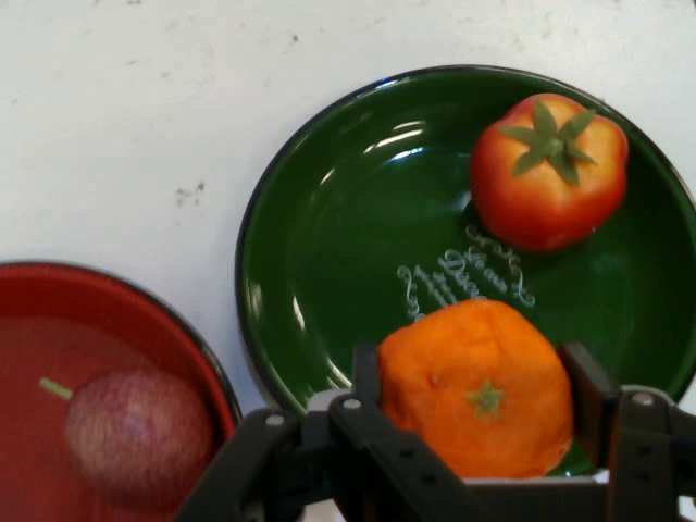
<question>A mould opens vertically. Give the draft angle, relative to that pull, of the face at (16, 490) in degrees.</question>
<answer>90°</answer>
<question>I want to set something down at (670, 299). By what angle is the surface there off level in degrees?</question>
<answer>56°</answer>
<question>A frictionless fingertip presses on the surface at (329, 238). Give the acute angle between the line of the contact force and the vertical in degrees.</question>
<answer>5°</answer>
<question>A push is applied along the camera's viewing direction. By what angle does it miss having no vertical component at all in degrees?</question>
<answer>68°</answer>
